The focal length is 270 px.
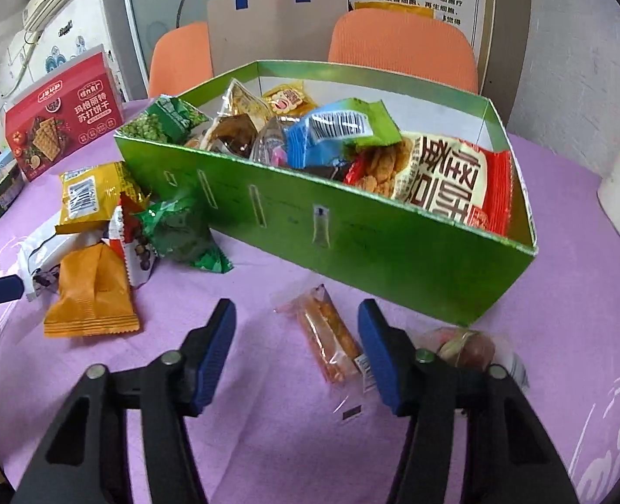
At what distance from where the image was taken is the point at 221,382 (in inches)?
4.62

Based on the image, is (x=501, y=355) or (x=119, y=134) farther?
(x=119, y=134)

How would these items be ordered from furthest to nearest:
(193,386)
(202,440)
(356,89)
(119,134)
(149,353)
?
1. (356,89)
2. (119,134)
3. (149,353)
4. (202,440)
5. (193,386)

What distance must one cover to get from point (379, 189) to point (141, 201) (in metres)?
0.172

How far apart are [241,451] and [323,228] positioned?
0.370 feet

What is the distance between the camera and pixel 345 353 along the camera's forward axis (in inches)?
4.34

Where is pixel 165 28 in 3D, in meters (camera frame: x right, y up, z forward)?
(-0.667, 1.045, 0.781)

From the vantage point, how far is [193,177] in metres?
0.142

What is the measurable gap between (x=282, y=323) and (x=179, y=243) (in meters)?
0.071

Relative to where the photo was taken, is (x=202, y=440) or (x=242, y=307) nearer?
(x=202, y=440)

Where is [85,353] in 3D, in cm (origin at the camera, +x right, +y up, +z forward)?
(-14.2, -6.9, 11.8)

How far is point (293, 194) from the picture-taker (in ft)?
0.375

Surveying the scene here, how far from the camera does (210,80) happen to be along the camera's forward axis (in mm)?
223

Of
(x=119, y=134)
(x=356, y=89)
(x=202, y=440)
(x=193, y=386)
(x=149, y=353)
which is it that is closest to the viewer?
(x=193, y=386)

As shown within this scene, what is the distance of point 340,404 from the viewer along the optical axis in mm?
111

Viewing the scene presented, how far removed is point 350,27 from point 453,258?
608 mm

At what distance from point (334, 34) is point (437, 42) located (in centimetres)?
23.9

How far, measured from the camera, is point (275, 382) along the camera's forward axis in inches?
4.65

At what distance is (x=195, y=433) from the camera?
10.0cm

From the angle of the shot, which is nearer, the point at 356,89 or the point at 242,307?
the point at 242,307

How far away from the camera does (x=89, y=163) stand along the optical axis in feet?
0.889

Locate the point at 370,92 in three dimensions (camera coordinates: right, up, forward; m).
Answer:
(0.066, 0.168, 0.243)

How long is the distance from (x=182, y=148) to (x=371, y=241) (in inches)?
4.29
